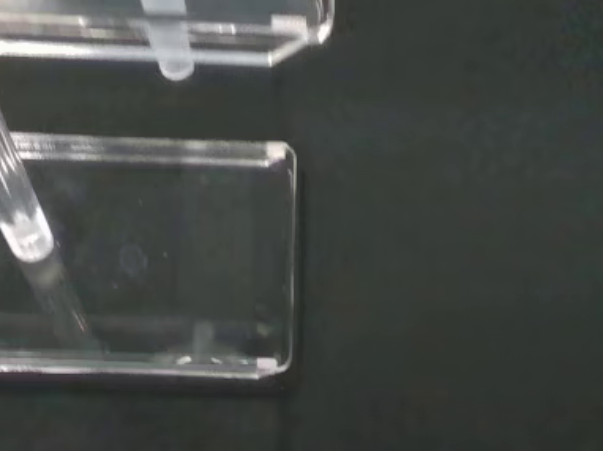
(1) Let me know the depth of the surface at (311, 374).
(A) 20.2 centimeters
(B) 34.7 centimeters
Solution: B
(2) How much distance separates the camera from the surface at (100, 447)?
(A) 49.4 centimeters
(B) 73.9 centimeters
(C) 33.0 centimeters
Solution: C
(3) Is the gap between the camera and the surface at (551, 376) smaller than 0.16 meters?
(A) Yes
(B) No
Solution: B
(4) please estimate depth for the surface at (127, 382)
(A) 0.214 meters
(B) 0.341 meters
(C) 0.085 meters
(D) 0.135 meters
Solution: B
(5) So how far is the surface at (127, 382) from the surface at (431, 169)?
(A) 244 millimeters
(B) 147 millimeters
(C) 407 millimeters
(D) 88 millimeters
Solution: B
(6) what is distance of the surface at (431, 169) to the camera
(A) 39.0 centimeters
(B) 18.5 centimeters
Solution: A
